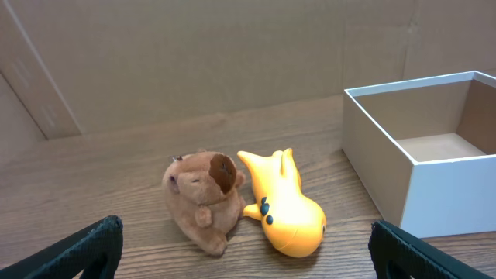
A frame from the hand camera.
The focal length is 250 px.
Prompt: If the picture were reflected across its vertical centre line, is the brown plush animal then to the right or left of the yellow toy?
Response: right

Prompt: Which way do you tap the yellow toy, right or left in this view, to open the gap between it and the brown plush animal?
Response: right

